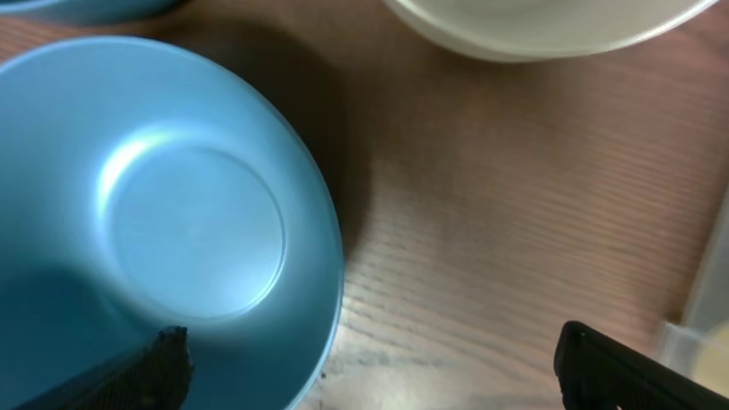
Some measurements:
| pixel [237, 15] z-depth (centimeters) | 19.6 |
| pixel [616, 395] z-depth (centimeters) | 6.2 |
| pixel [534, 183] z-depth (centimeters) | 19.7 |
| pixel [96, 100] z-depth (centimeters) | 16.4 |
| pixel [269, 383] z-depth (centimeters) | 16.7 |
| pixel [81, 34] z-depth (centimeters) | 20.0 |
